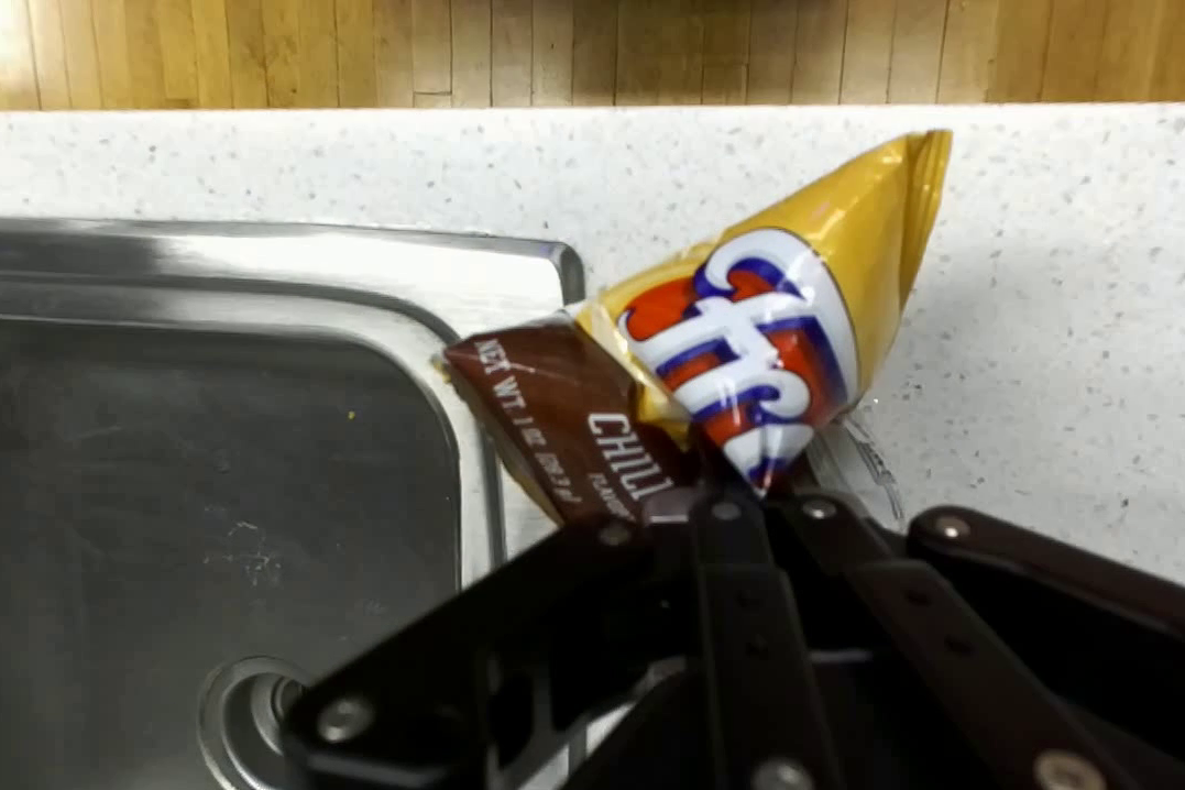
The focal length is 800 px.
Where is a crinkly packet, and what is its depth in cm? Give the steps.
Location: (719, 355)
Opposite edges: (696, 246), (797, 463)
Apparent size = sqrt((797 - 696)**2 + (463 - 246)**2) = 239 px
Physical size ~ 4.3 cm
Distance from the camera = focal length * physical size / apparent size = 800 * 4.3 / 239 = 14.4 cm
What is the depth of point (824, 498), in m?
0.131
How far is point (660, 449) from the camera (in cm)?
15.1
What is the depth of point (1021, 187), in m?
0.233
